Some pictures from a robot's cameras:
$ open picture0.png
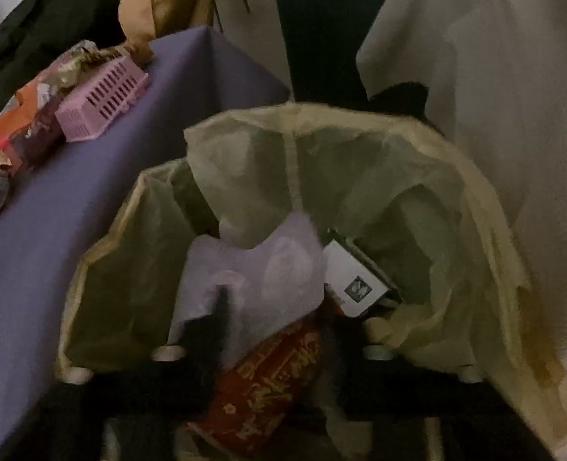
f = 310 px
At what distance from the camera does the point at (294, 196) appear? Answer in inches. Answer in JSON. {"result_in": 8.7}
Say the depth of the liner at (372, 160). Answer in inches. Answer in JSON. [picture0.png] {"result_in": 7.3}
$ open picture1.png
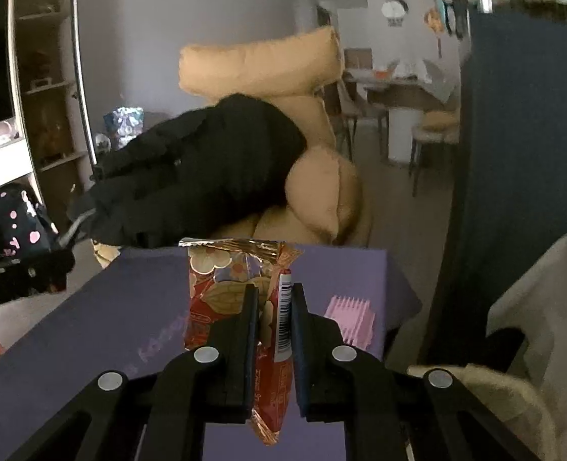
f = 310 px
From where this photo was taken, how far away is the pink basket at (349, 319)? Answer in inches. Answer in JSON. {"result_in": 13.4}
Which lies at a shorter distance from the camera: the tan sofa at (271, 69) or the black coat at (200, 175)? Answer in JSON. {"result": "black coat"}
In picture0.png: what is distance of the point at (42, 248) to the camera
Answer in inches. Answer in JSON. {"result_in": 5.7}
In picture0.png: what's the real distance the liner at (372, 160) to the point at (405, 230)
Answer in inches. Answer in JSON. {"result_in": 1.9}
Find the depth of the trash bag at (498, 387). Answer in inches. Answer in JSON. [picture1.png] {"result_in": 10.3}
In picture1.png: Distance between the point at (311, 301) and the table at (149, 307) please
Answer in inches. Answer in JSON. {"result_in": 9.9}
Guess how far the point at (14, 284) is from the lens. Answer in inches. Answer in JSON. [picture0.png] {"result_in": 5.2}
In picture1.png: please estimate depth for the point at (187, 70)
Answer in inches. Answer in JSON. {"result_in": 42.8}
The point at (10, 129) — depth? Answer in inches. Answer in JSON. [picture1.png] {"result_in": 47.2}
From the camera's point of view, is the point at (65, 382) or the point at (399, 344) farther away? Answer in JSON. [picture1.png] {"result": "point at (399, 344)"}
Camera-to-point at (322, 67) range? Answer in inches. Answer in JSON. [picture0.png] {"result_in": 12.7}
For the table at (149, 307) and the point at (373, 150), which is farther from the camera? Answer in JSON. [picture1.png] {"result": "point at (373, 150)"}
